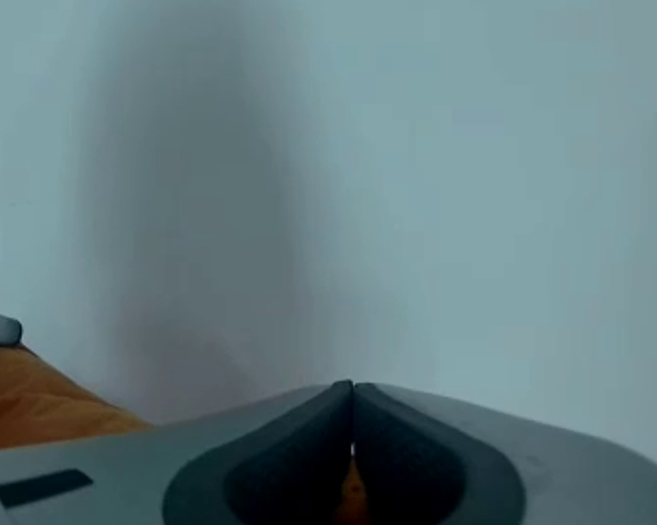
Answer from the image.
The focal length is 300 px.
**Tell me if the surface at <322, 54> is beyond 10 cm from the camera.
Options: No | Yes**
Yes

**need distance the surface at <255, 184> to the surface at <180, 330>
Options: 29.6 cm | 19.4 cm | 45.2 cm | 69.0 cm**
19.4 cm

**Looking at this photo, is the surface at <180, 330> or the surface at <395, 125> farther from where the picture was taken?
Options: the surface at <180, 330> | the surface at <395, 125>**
the surface at <180, 330>

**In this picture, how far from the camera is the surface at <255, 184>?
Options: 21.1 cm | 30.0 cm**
30.0 cm

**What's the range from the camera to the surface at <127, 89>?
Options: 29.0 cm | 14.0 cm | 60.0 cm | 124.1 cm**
29.0 cm

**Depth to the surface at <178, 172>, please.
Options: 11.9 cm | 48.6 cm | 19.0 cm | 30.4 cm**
30.4 cm

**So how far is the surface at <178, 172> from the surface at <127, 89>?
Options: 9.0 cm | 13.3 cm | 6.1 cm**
13.3 cm

